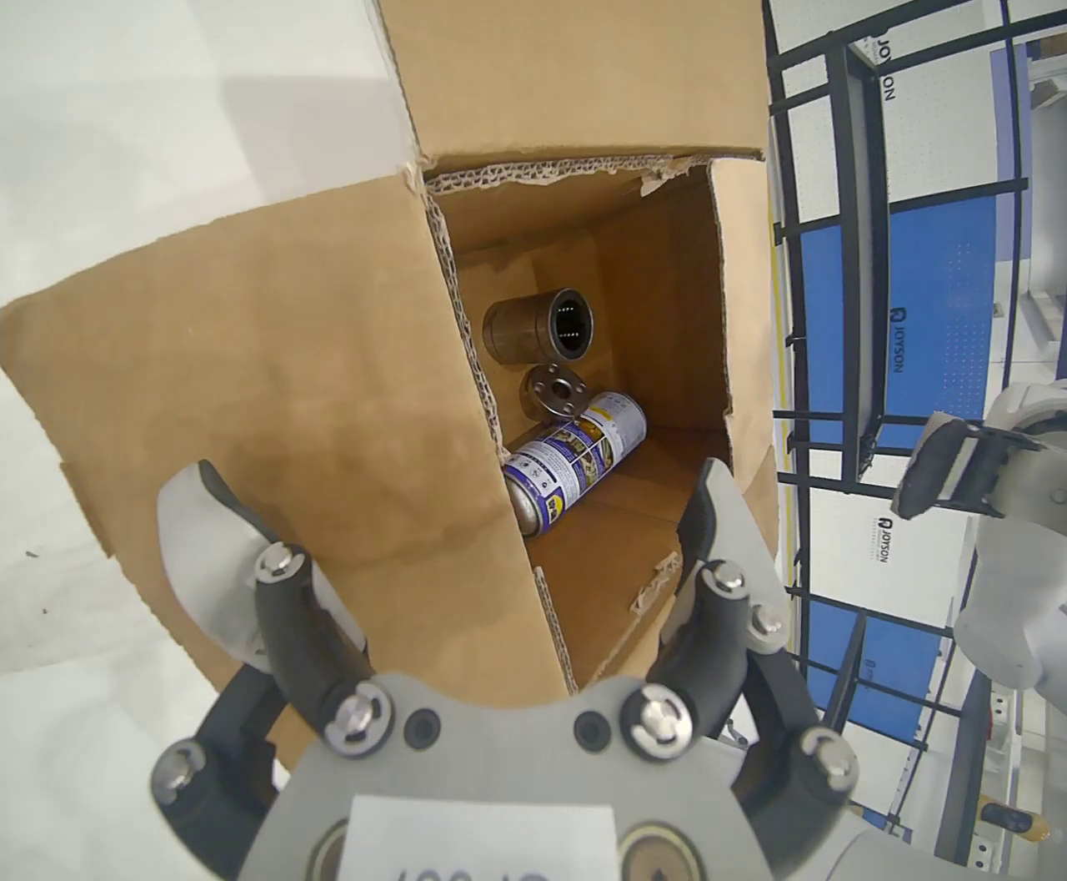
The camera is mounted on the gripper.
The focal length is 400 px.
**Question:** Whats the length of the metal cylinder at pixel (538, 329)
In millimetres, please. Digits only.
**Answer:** 84

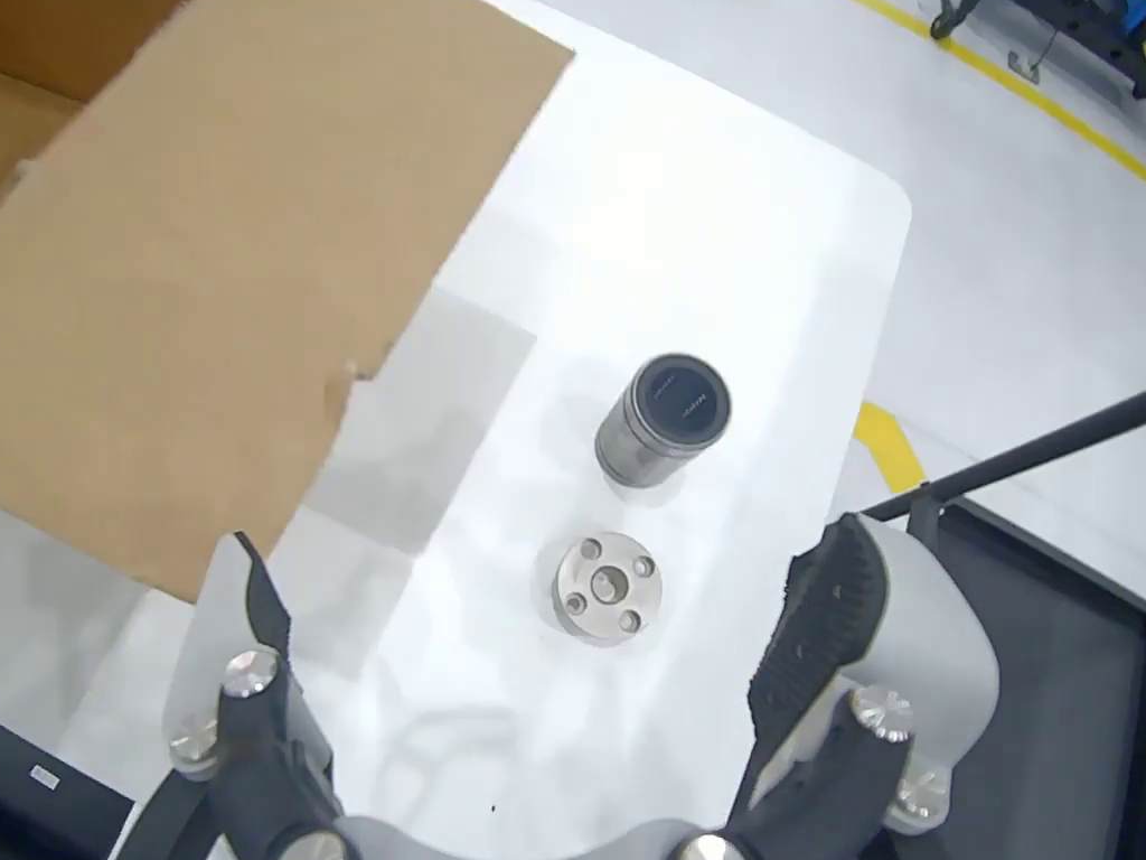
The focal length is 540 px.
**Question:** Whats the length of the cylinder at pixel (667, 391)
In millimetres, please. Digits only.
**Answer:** 80

